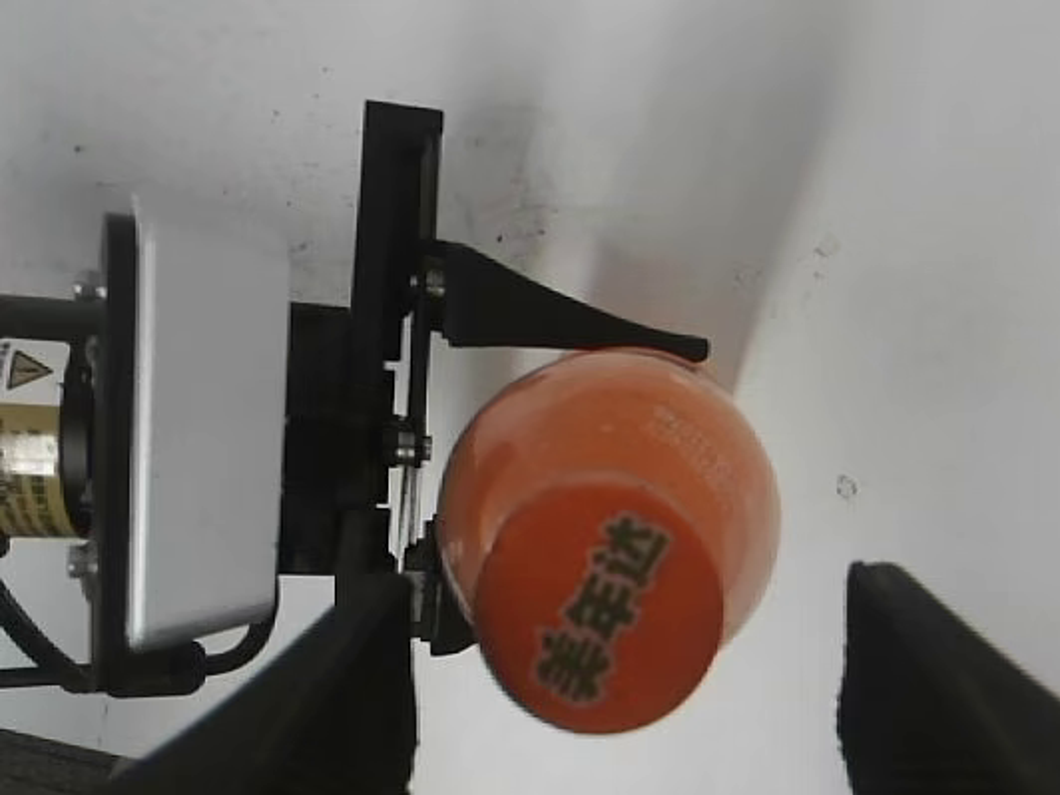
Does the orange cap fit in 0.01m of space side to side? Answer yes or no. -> No.
